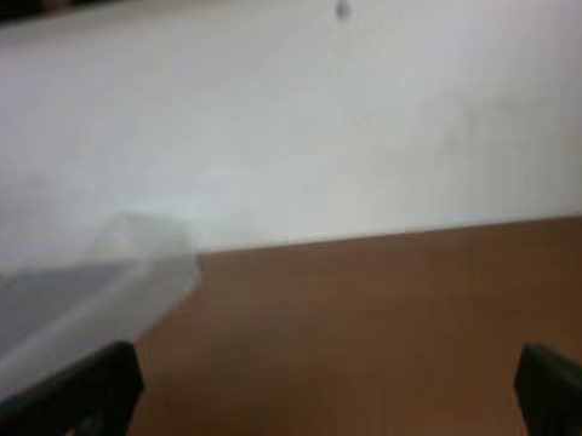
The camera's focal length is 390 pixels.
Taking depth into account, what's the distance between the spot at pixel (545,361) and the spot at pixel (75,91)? It's about 26.1 inches.
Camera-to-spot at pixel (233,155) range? That's 23.8 inches.
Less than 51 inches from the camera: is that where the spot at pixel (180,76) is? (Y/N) Y
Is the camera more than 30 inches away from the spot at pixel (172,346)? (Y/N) N
